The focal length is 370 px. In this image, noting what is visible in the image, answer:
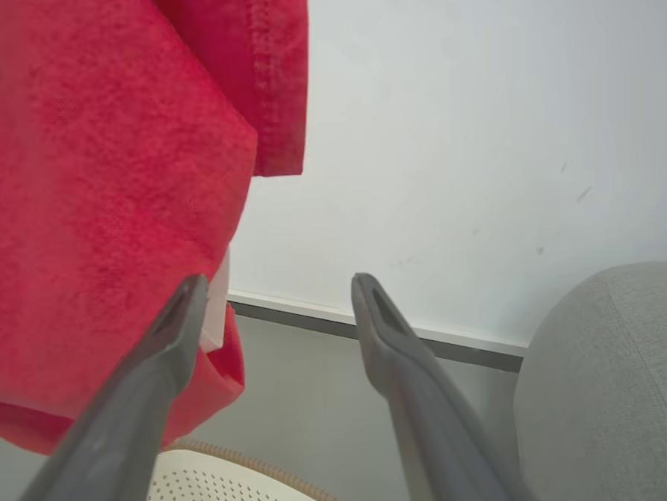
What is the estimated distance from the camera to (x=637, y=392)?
0.292m

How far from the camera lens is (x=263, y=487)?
40.8cm

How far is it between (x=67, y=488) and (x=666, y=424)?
356mm

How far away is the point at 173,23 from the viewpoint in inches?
4.82

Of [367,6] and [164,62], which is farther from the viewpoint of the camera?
[367,6]

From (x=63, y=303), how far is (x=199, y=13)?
11.1cm

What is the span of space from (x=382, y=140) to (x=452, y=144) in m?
0.098

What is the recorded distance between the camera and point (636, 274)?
39.2cm

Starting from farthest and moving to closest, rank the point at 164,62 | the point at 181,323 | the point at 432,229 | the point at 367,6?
the point at 432,229 → the point at 367,6 → the point at 164,62 → the point at 181,323

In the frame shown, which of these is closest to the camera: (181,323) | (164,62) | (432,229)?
(181,323)

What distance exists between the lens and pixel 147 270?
0.410ft

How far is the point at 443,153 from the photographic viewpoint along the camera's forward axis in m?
0.547

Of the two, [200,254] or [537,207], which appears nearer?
[200,254]

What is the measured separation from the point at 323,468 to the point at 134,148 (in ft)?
1.823

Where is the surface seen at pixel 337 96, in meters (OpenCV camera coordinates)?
(0.005, -0.224, 0.551)

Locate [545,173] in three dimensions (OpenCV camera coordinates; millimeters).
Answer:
(282, -102, 521)

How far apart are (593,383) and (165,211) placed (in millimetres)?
380

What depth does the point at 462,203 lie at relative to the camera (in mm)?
570

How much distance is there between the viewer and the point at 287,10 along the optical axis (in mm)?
123

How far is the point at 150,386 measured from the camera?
0.239 ft

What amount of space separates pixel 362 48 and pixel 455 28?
117 mm

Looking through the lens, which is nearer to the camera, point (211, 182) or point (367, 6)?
point (211, 182)

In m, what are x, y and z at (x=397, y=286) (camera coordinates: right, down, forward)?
(0.115, 0.065, 0.668)
